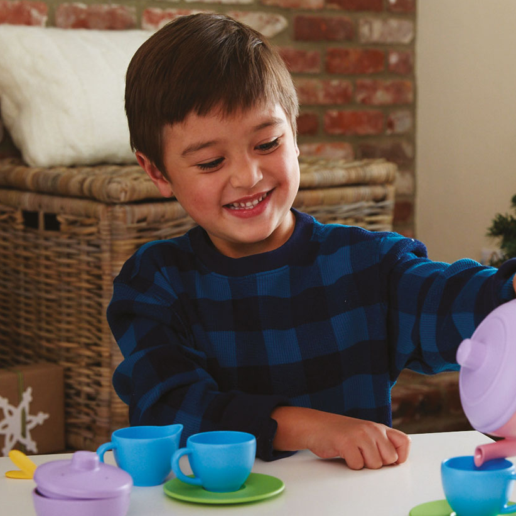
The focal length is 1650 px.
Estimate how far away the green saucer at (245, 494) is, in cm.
154.5
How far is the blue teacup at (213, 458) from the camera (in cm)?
154.3
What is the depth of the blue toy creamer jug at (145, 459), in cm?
157.9
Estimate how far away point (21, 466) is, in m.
1.611
